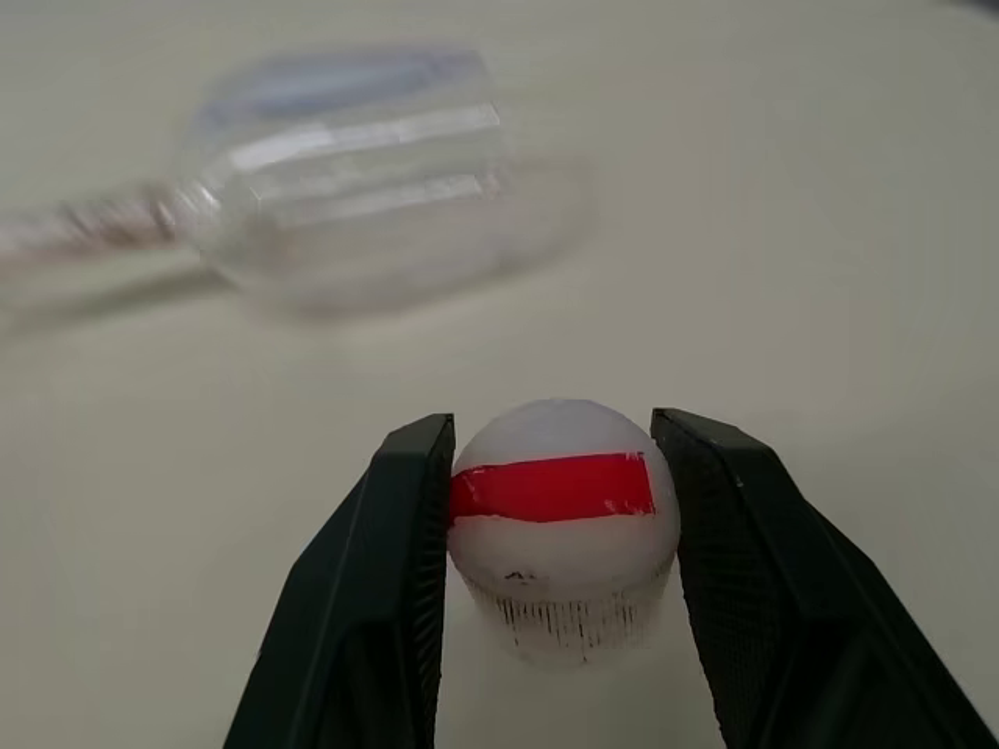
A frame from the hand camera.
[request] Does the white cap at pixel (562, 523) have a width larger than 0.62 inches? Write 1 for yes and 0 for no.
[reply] 1
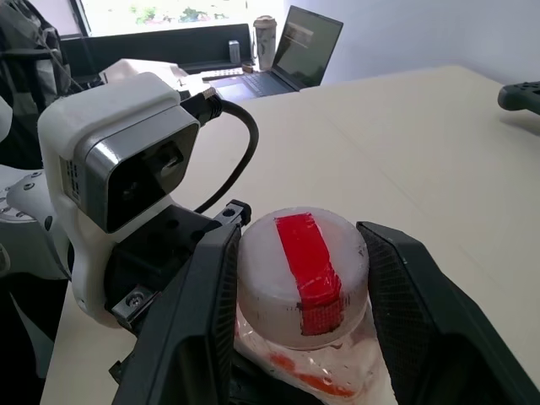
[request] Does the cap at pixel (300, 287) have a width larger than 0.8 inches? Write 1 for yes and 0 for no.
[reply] 1
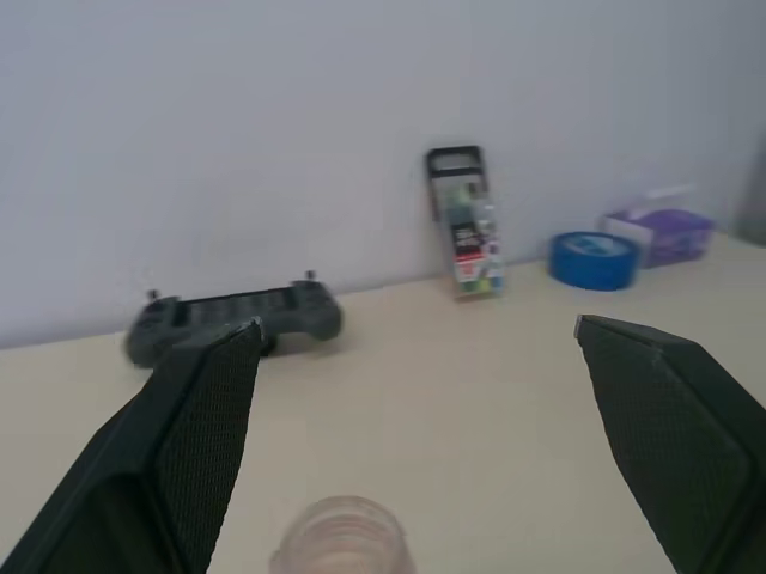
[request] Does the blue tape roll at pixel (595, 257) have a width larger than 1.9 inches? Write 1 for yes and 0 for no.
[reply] 1
